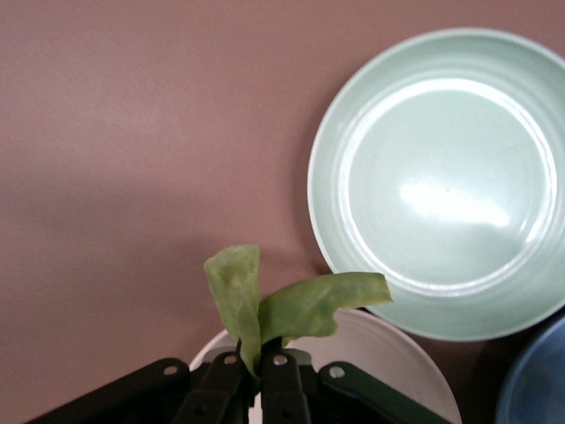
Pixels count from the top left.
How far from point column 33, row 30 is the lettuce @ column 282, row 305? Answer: 27.2 cm
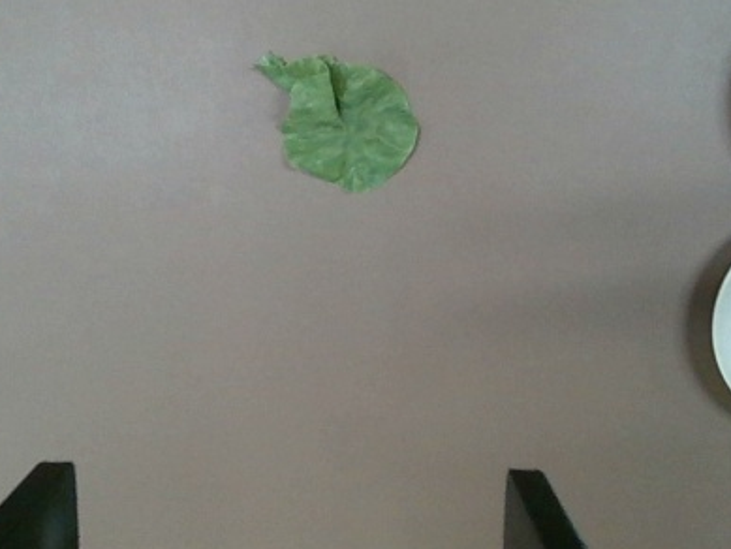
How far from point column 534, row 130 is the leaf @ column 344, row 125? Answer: 16.3 cm
